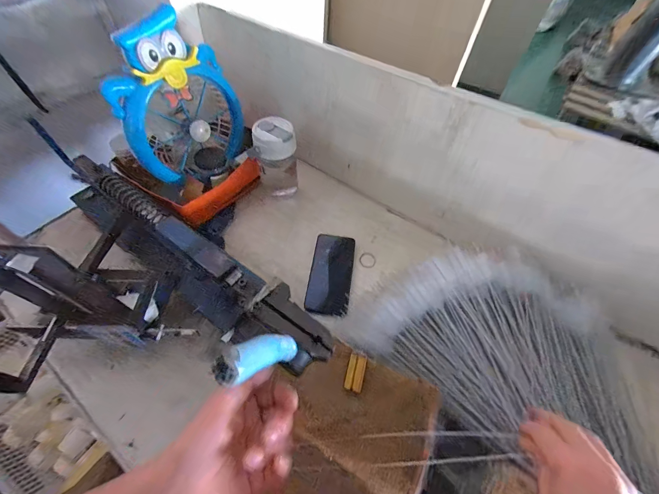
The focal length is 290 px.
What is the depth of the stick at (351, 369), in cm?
40.0
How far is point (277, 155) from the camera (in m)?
0.557
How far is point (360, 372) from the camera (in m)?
0.395
